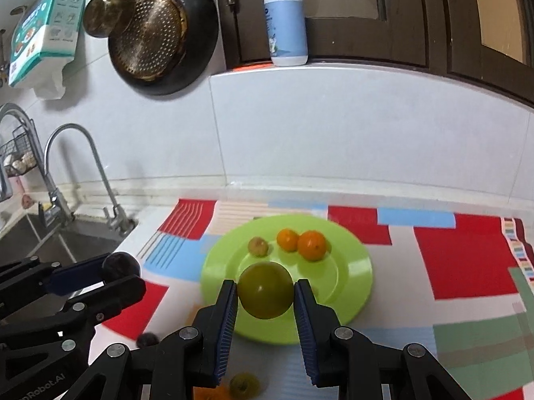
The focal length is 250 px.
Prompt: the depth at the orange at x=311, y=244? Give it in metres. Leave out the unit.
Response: 0.310

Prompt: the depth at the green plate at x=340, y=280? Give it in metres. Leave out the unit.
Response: 0.288

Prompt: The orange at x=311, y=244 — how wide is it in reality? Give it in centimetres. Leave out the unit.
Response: 3.8

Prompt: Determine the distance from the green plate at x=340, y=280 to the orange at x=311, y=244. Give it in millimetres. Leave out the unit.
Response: 59

